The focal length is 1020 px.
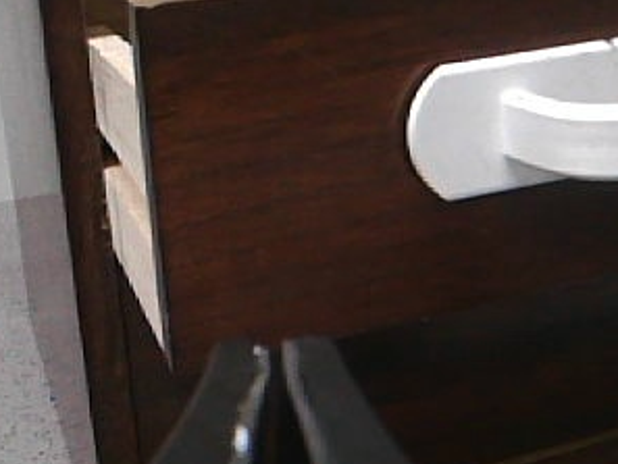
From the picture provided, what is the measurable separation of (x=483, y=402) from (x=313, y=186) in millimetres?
167

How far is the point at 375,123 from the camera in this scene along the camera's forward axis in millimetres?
211

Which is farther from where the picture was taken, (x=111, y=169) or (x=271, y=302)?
(x=111, y=169)

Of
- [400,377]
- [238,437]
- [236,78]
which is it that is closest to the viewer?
[238,437]

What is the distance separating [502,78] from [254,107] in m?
0.054

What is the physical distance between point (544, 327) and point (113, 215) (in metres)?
0.154

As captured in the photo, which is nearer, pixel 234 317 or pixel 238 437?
pixel 238 437

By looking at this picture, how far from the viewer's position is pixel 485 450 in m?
0.359

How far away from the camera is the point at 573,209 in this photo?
0.764 ft

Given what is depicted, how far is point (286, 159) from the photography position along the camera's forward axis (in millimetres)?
207

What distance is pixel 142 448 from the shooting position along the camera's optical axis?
0.316 m

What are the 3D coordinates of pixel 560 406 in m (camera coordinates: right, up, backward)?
(0.085, -0.058, -0.362)

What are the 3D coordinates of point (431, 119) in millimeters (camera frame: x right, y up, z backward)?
(25, 23, -211)

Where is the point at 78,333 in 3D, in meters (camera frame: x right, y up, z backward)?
(-0.069, -0.030, -0.308)

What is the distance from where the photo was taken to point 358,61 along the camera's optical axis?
20.7cm

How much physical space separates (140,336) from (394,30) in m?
0.139

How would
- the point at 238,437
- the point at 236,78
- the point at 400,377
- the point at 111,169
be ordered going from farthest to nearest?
1. the point at 400,377
2. the point at 111,169
3. the point at 236,78
4. the point at 238,437

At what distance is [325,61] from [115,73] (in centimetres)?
5.3

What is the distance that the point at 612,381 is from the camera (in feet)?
1.200

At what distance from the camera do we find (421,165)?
8.41 inches

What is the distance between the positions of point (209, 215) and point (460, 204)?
56 mm

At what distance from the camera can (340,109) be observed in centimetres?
20.8
